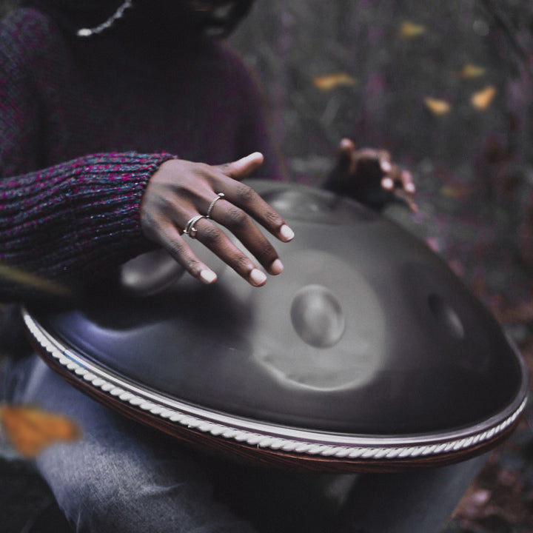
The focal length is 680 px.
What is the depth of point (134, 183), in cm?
66.0
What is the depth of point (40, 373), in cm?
85.1
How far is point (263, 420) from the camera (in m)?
0.65
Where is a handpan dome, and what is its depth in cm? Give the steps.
Pixel: (306, 351)
Opposite edges: (36, 340), (521, 358)
Size in the image = √((521 - 36)² + (358 - 340)²) = 485 px
True size ≈ 50.0 cm
Distance = focal length · true size / size in the image = 680 · 50.0 / 485 = 70.1 cm
